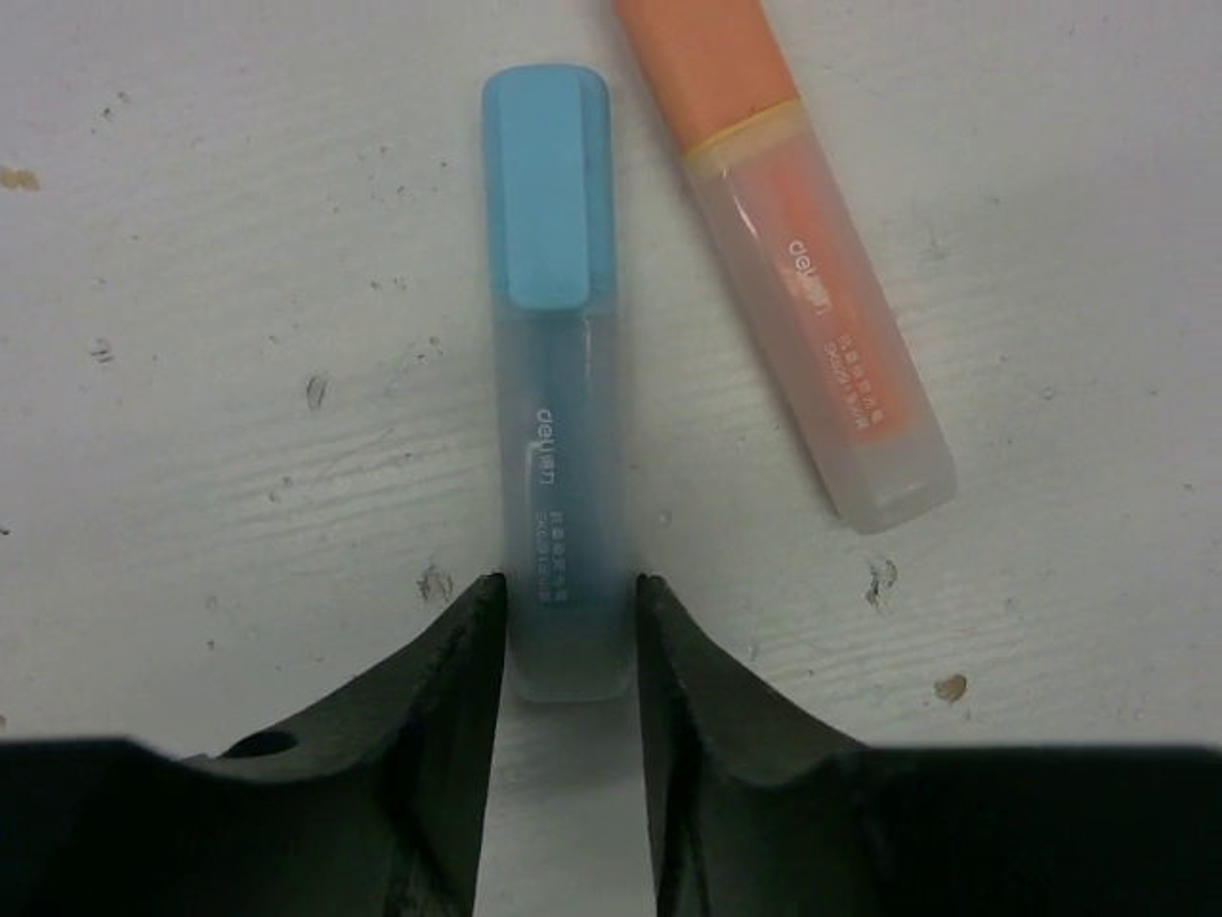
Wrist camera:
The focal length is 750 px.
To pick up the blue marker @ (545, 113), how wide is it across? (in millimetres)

22 mm

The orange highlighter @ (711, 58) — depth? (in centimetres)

12.7 cm

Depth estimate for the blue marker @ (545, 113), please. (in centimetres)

12.8 cm

